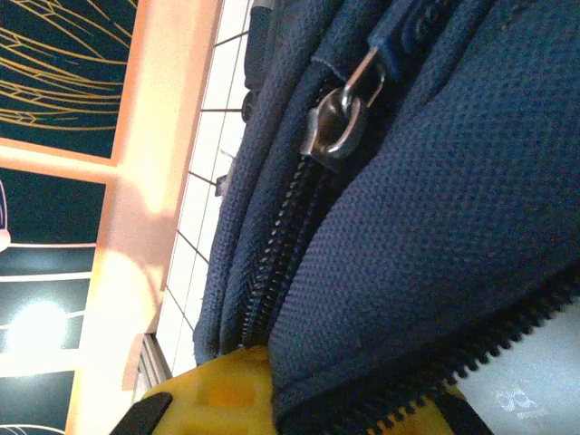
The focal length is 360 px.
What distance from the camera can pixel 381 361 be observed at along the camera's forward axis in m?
0.061

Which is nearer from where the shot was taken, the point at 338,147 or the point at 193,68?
the point at 338,147

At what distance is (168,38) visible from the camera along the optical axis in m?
0.580

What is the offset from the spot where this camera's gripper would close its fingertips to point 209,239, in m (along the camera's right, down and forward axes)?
(-0.109, -0.010, 0.386)

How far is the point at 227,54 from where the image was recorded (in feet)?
1.647

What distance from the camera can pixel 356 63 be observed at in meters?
0.073

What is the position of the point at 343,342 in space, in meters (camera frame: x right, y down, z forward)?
(0.010, 0.022, 0.065)

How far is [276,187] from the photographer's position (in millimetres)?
76

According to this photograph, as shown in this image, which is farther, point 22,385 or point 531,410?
point 22,385

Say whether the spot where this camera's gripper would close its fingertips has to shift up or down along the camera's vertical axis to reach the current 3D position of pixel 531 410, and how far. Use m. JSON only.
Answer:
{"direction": "down", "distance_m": 0.048}

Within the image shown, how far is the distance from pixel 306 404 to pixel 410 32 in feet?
0.235

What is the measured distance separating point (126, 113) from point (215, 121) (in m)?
0.177

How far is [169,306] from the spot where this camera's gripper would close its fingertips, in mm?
544

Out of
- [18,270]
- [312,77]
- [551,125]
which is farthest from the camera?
[18,270]

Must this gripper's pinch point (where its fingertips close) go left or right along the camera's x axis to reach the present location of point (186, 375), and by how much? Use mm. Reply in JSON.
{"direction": "left", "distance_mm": 22}

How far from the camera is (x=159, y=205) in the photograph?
2.128ft

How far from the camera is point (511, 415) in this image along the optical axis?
160 mm

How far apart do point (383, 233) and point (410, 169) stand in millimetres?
12

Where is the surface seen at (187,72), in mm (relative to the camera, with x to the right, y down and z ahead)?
(-175, -255, 609)

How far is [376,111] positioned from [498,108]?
0.95 inches

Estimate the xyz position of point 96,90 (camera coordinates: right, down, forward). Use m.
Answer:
(-0.301, -0.204, 0.552)

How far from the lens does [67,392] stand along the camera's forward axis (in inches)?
25.71

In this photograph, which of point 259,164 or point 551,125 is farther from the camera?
point 259,164

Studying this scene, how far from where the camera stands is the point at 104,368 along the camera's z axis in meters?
0.678

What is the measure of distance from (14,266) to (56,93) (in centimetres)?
27.7

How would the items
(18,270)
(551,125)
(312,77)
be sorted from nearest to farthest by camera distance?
(551,125), (312,77), (18,270)

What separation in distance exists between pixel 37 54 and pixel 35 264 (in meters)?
0.318
